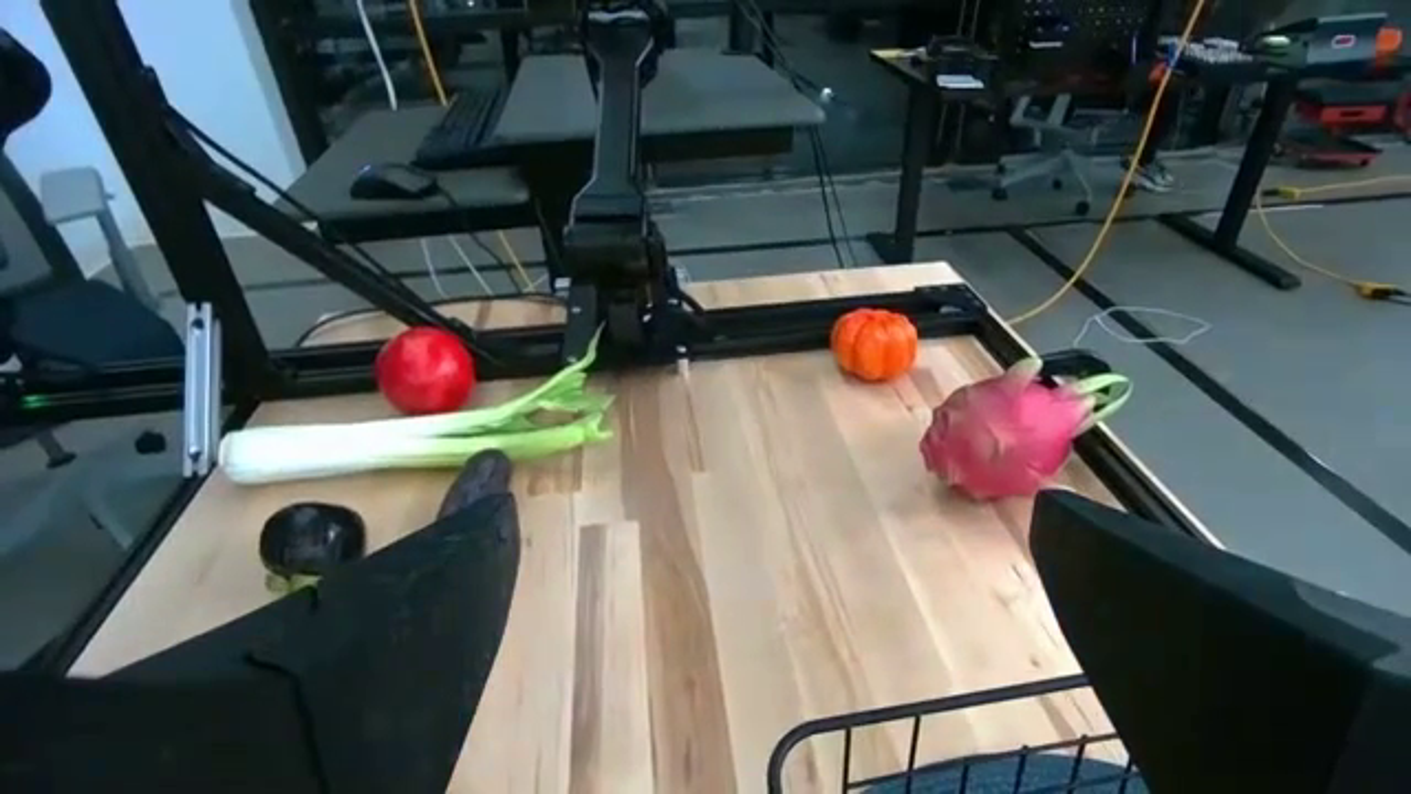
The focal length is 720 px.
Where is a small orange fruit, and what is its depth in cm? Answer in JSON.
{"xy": [876, 340], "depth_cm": 65.8}
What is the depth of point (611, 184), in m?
0.646
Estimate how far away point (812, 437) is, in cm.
60.9
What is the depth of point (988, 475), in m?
0.501
